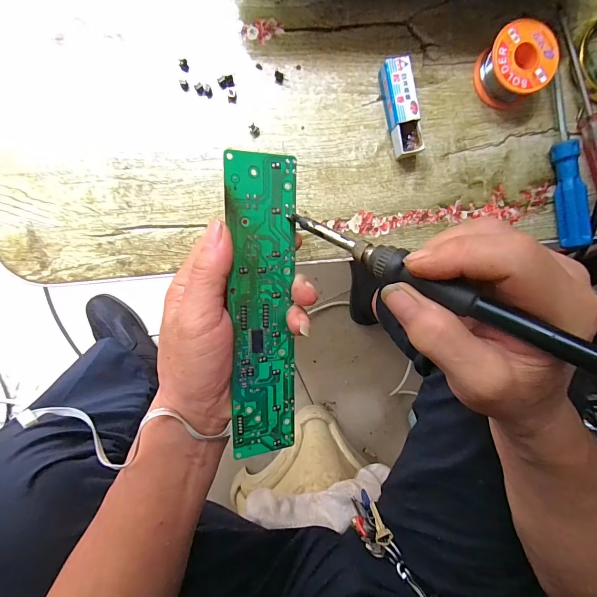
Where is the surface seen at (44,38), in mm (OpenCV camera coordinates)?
(-195, -199, 272)

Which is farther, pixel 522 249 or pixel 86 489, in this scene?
pixel 86 489

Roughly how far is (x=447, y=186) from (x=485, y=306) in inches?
7.03

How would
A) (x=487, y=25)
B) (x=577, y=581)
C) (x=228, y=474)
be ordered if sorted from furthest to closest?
(x=228, y=474) > (x=487, y=25) > (x=577, y=581)

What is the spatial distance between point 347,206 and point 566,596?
36.4 cm

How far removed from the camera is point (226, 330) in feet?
0.704

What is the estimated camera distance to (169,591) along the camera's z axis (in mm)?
258

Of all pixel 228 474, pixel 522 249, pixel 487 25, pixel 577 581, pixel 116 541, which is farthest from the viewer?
pixel 228 474

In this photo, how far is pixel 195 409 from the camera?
0.728 feet

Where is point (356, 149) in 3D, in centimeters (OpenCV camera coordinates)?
(5.0, -12.6, 29.4)

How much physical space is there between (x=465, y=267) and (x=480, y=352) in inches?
1.71

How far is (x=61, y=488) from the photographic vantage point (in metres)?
0.281

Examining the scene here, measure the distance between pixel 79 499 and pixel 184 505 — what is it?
0.376ft

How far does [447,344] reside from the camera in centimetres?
16.6

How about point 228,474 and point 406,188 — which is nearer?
point 406,188

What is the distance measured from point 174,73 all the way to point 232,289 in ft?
0.623

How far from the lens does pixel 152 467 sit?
0.228 m

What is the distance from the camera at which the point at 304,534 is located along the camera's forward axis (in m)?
0.445

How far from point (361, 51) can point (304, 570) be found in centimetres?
54.5

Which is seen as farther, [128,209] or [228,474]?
[228,474]

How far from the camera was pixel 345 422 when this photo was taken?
816 millimetres

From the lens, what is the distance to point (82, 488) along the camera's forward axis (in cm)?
29.2

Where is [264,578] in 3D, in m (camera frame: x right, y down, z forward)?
(-0.037, 0.312, 0.378)
